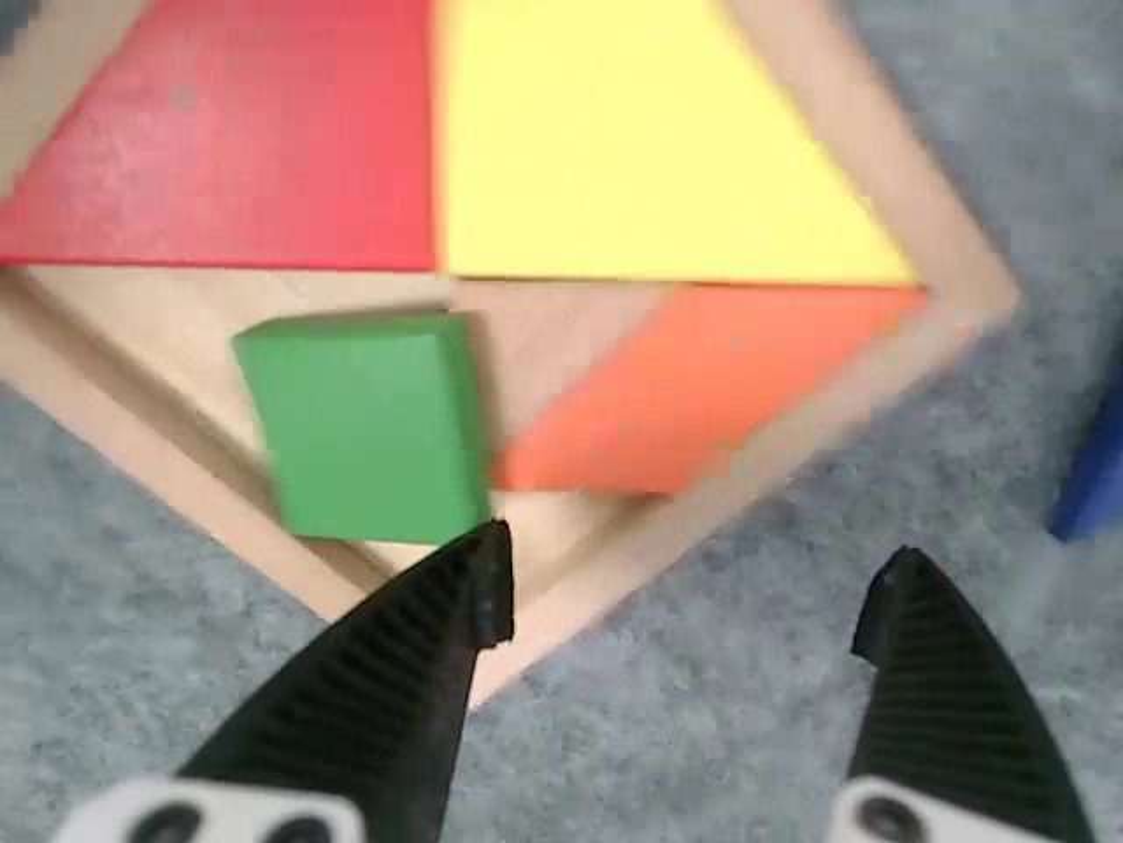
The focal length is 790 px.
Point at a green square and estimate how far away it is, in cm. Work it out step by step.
Location: (362, 424)
Endpoints: (349, 313), (375, 540)
Apparent span = √((375 - 349)² + (540 - 313)²) = 228 px
Actual span ≈ 3.9 cm
Distance from the camera = focal length × actual span / apparent span = 790 × 3.9 / 228 = 13.5 cm
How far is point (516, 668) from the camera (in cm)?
15.5
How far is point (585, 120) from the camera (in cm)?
11.2
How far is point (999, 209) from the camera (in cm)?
12.7
